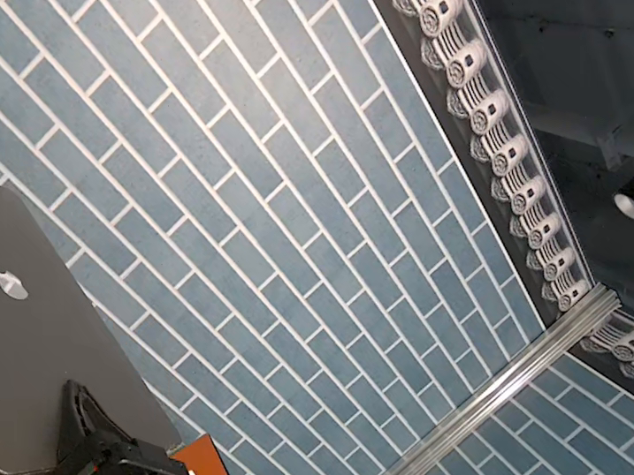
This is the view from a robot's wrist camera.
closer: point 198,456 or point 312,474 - point 198,456
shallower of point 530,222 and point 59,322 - point 59,322
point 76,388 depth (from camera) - 33.7 centimeters
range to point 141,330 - 78.3 centimeters
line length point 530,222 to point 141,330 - 62.3 centimeters
